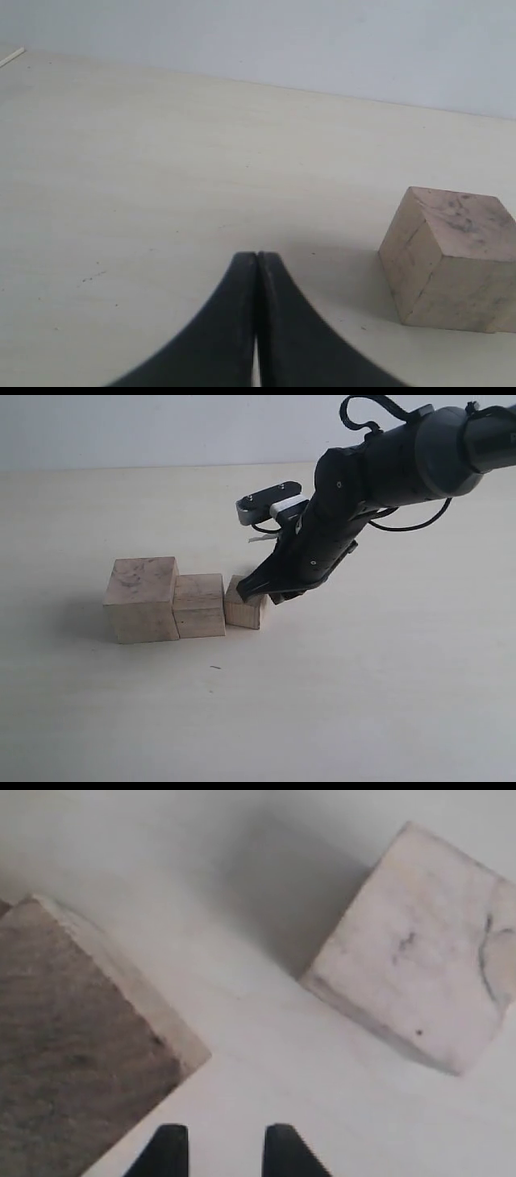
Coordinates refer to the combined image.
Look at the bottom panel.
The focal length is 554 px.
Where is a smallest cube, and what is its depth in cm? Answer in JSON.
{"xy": [433, 944], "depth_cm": 11.3}
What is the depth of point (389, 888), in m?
0.113
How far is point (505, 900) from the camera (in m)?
0.112
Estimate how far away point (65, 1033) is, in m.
0.104
